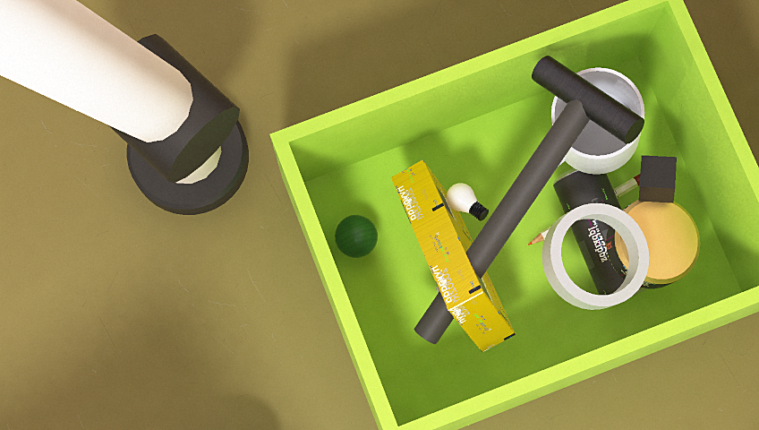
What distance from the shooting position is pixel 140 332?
149.2 cm

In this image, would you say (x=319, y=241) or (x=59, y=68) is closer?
(x=59, y=68)

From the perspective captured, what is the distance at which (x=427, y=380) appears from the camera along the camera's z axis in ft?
4.85

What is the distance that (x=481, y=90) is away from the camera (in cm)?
144.1

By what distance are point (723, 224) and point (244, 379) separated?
1.625 ft

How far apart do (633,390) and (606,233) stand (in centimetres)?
16.0

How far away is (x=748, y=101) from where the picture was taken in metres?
1.54

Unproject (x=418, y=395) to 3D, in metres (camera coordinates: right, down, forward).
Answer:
(0.038, 0.177, 1.475)

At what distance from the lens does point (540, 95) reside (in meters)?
1.54

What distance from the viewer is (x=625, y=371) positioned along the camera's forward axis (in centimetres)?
148.2

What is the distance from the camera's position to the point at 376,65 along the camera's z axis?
5.081 ft

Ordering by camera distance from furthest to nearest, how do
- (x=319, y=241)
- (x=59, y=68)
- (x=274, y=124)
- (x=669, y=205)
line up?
(x=274, y=124) > (x=669, y=205) > (x=319, y=241) > (x=59, y=68)

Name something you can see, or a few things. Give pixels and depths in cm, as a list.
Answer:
- hammer (539, 169): 134.3 cm
- can (662, 241): 142.1 cm

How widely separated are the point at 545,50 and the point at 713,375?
14.53 inches

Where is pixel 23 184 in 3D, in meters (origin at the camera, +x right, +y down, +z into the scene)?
(-0.362, -0.030, 1.523)

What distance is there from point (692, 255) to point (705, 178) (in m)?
0.09

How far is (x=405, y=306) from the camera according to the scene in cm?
149.3

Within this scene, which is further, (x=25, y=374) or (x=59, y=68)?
(x=25, y=374)
